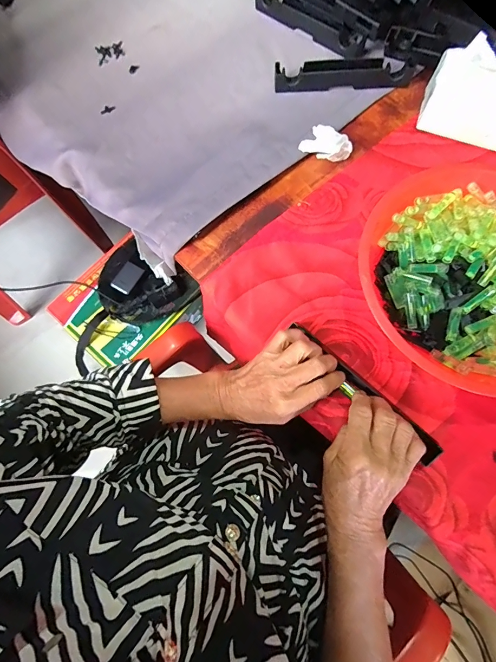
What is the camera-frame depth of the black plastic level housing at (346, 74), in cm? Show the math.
Opposite edges: (274, 78), (417, 71)
Physical size across the line of sight ≈ 20.7 cm
Size in the image = √((417 − 274)² + (78 − 71)²) = 143 px
Focal length ≈ 350 px
Distance = focal length × physical size ÷ size in the image = 350 × 20.7 ÷ 143 = 50.7 cm
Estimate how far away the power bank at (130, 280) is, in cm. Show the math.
Opposite edges: (137, 265), (118, 291)
Physical size across the line of sight ≈ 7.8 cm
Size in the image = √((137 − 118)² + (291 − 265)²) = 32 px
Distance = focal length × physical size ÷ size in the image = 350 × 7.8 ÷ 32 = 85.3 cm
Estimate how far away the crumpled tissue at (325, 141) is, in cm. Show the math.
Opposite edges: (301, 141), (348, 158)
Physical size across the line of sight ≈ 6.6 cm
Size in the image = √((348 − 301)² + (158 − 141)²) = 50 px
Distance = focal length × physical size ÷ size in the image = 350 × 6.6 ÷ 50 = 46.2 cm
